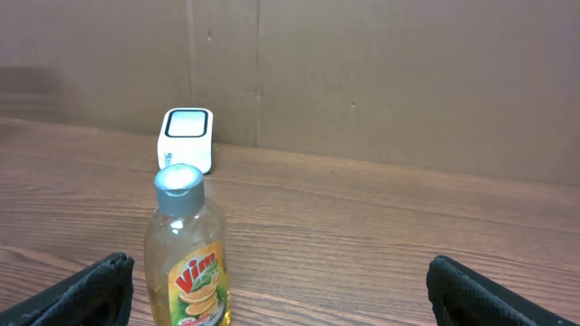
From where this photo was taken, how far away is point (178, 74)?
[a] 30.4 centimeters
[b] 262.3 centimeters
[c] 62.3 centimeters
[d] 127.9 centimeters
c
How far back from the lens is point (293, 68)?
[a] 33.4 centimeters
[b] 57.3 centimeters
b
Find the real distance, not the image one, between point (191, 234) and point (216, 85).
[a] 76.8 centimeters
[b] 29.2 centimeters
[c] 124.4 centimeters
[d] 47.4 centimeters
d
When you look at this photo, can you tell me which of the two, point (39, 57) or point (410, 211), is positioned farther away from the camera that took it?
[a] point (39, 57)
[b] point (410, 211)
a
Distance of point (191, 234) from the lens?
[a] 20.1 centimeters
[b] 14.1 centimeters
a
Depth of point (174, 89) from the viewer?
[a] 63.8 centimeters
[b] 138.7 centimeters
a
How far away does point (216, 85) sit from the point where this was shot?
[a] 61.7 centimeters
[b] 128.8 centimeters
a
